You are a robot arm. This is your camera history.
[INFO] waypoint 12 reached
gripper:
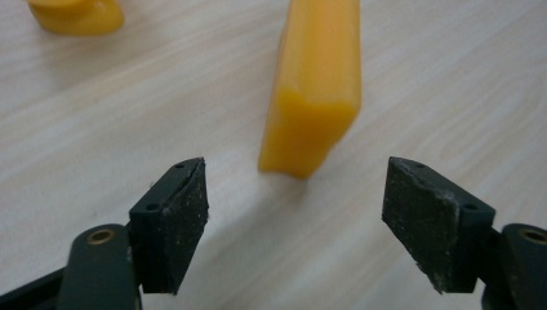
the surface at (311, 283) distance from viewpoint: 130 mm
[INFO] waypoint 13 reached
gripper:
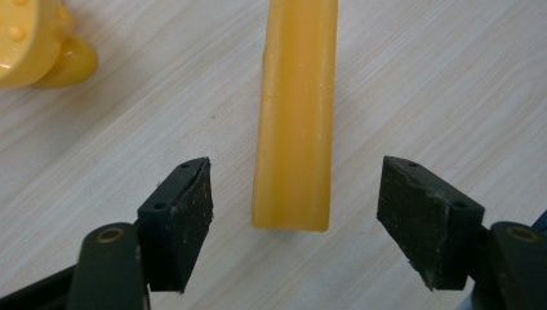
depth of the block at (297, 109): 111 mm
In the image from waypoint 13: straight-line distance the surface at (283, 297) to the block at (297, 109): 112 mm
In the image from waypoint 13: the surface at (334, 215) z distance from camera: 169 mm
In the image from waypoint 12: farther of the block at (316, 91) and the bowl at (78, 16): The bowl
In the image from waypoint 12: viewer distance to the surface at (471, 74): 212 mm
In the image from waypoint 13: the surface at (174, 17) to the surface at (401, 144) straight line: 169 mm
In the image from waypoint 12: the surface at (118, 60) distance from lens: 160 mm
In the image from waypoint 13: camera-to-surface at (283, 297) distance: 160 mm
